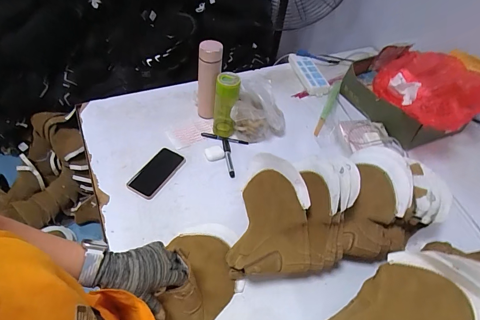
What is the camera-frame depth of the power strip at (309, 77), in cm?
115.7
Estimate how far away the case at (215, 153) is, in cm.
88.2
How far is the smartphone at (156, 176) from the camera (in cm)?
83.8
